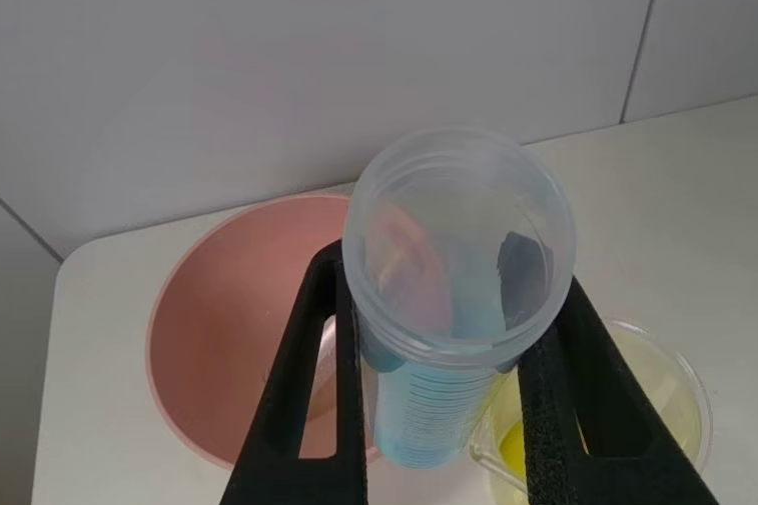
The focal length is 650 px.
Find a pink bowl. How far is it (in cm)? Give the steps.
Pixel: (222, 307)
Edge pixels: (173, 429), (281, 199)
Size in pixels = sqrt((281 - 173)**2 + (429 - 199)**2) = 254 px
Physical size ~ 12.9 cm
Depth = focal length * physical size / size in pixels = 650 * 12.9 / 254 = 33.0 cm
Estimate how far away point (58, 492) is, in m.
0.362
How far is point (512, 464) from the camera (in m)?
0.329
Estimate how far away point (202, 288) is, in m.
0.343
